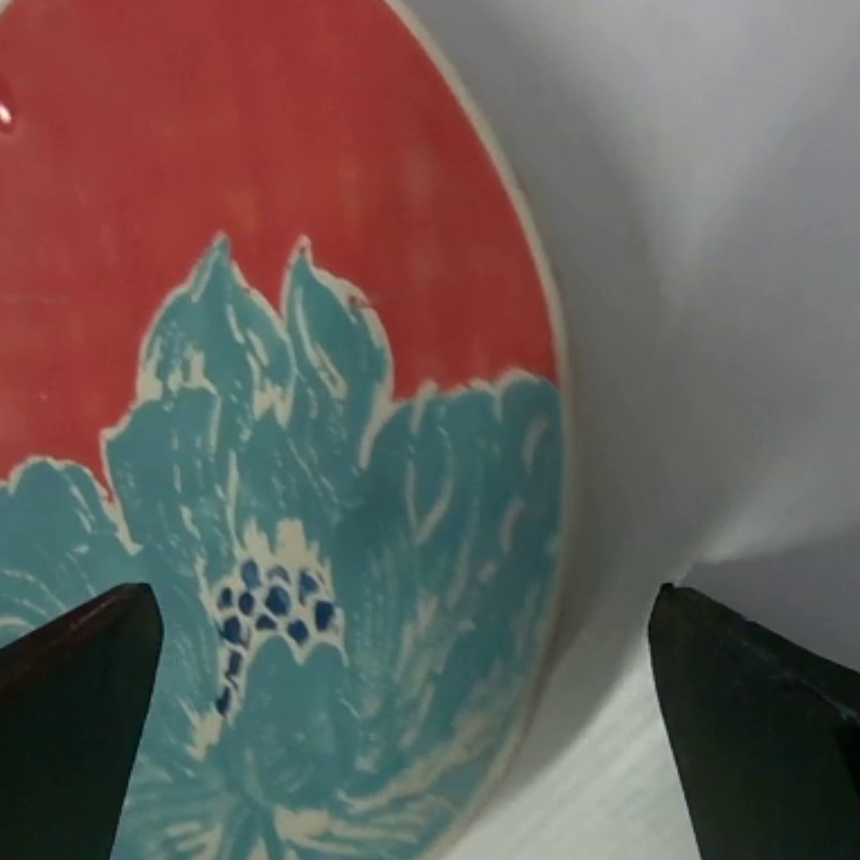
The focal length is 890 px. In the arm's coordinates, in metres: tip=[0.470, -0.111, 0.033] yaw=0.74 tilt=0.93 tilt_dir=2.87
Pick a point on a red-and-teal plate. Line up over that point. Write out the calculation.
Red-and-teal plate: at (230, 444)
Spot straight below the gripper: (450, 589)
Error right in the image ≈ -0.062 m
Error up in the image ≈ 0.024 m
Image right, in the arm's axes = (cos(yaw), sin(yaw)) = (cos(0.74), sin(0.74)) = (0.738, 0.674)
Image up, in the arm's axes = (-sin(yaw), cos(yaw)) = (-0.674, 0.738)
Move = error right * image right + error up * image up = -0.062 * (0.738, 0.674) + 0.024 * (-0.674, 0.738) = (-0.062, -0.024) m
Target = tip + move = (0.470, -0.111) + (-0.062, -0.024) = (0.408, -0.135) m
Length of the move = sqrt((-0.062)^2 + (-0.024)^2) = 0.066 m
Lined up before moving (within 0.02 m)? 0.066 >= 0.02, so no
